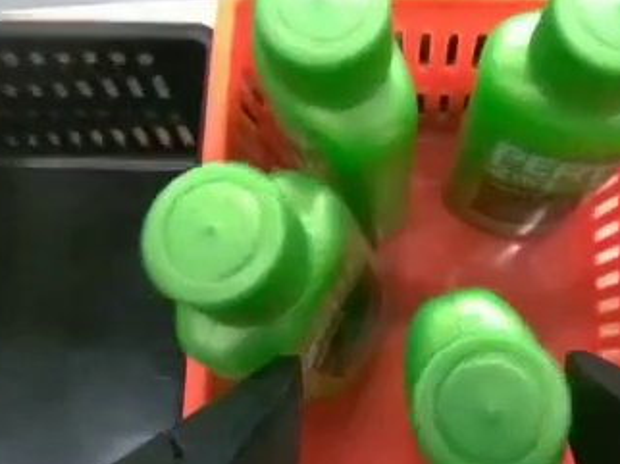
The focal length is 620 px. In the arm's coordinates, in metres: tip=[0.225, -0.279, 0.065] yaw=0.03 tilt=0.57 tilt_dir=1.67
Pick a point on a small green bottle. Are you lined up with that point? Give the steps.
Small green bottle: pixel (484, 376)
Where the gripper would land: (442, 372)
Gap right in the image ≈ 0.004 m
Gap up in the image ≈ -0.001 m
Image right, in the arm's axes = (cos(yaw), sin(yaw)) = (cos(0.03), sin(0.03)) = (1.000, 0.030)
Image up, in the arm's axes = (-sin(yaw), cos(yaw)) = (-0.030, 1.000)
Move = gap right * image right + gap up * image up = 0.004 * (1.000, 0.030) + (-0.001) * (-0.030, 1.000) = (0.004, -0.001) m
Target = tip + move = (0.225, -0.279) + (0.004, -0.001) = (0.229, -0.280) m
Distance to move = sqrt(0.004^2 + (-0.001)^2) = 0.004 m
Lined up (within 0.02 m)? 0.004 < 0.02, so yes
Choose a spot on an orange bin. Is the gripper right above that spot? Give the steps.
Orange bin: pixel (613, 283)
Where the gripper would land: (442, 372)
Gap right in the image ≈ 0.050 m
Gap up in the image ≈ 0.027 m
Image right, in the arm's axes = (cos(yaw), sin(yaw)) = (cos(0.03), sin(0.03)) = (1.000, 0.030)
Image up, in the arm's axes = (-sin(yaw), cos(yaw)) = (-0.030, 1.000)
Move = gap right * image right + gap up * image up = 0.050 * (1.000, 0.030) + 0.027 * (-0.030, 1.000) = (0.049, 0.029) m
Target = tip + move = (0.225, -0.279) + (0.049, 0.029) = (0.274, -0.250) m
Distance to move = sqrt(0.049^2 + 0.029^2) = 0.057 m
Lined up (within 0.02 m)? 0.057 >= 0.02, so no
